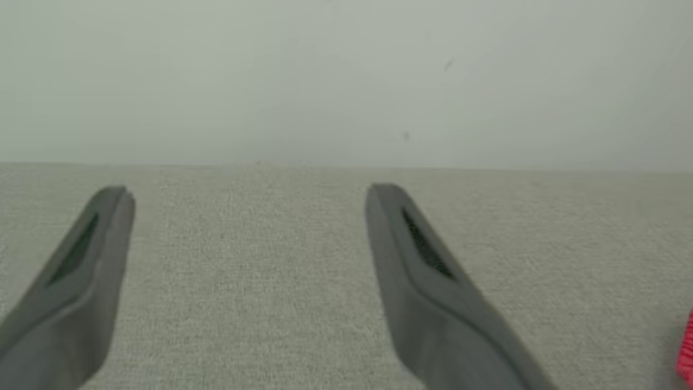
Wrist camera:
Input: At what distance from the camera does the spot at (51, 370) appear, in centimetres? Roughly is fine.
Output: 7
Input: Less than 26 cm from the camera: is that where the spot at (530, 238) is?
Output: no
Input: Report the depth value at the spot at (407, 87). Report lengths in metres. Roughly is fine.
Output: 0.70
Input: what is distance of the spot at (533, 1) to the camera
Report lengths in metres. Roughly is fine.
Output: 0.68
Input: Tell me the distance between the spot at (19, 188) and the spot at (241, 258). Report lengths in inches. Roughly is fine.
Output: 7
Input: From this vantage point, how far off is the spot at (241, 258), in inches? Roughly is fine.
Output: 12
